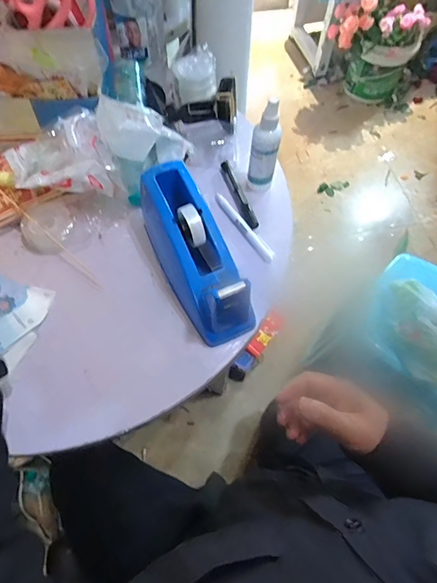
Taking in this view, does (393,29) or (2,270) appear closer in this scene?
(2,270)

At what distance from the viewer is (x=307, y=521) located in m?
0.30

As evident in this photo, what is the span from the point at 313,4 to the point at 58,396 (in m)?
2.05

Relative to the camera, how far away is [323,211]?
1.46 metres

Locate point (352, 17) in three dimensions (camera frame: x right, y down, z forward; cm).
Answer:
(46.3, -95.7, 136.4)

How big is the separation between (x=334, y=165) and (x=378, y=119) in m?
0.37

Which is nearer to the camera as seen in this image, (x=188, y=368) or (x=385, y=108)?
(x=188, y=368)

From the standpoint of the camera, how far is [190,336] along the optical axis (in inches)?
18.26

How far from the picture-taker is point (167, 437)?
1066 millimetres

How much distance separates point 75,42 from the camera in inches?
19.41

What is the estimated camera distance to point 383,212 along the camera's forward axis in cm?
149.7

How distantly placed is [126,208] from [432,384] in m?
0.63

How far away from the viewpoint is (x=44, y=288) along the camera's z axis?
483mm

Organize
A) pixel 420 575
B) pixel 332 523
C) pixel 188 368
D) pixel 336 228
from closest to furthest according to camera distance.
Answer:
pixel 420 575 < pixel 332 523 < pixel 188 368 < pixel 336 228

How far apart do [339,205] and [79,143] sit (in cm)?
121.3

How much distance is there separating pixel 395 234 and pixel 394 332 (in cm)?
77.2

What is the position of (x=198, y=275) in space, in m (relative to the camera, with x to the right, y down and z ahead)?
(-0.024, -0.019, 0.433)

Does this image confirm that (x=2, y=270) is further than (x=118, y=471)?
No

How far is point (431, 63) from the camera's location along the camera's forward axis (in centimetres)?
183.0

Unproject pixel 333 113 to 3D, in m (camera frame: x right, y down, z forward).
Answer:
(0.503, -0.784, 1.712)

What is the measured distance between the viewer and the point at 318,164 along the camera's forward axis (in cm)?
157.2

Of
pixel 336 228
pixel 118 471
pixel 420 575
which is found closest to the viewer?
pixel 420 575

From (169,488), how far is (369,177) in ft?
4.53
